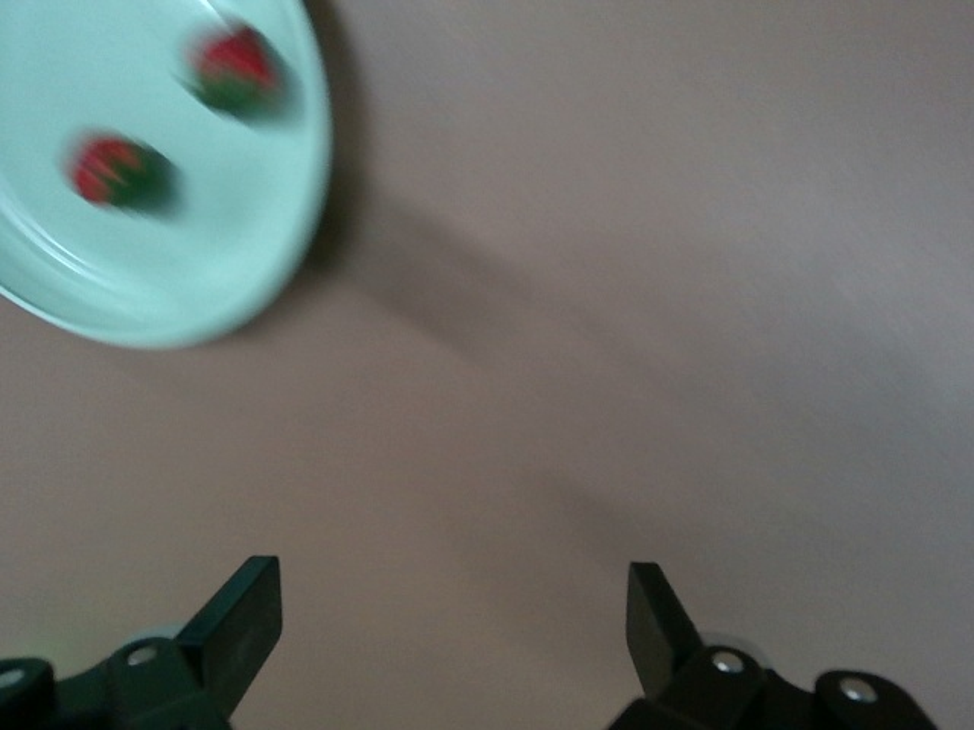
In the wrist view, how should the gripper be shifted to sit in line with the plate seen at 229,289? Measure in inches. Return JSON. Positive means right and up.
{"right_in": -4.3, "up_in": 3.5}
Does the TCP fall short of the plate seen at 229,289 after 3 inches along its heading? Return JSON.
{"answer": true}
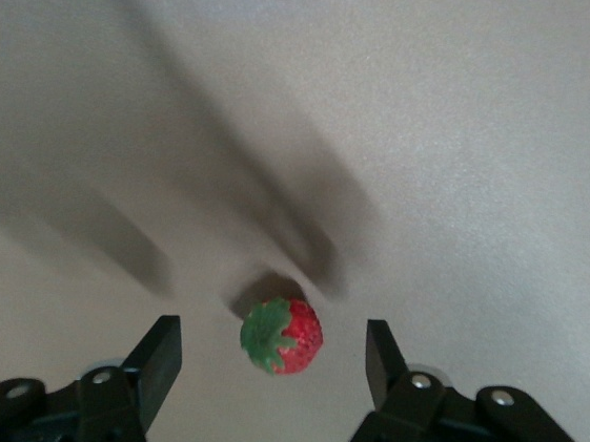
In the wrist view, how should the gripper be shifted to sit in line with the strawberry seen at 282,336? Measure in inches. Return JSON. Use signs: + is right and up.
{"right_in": 0.2, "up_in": 0.4}
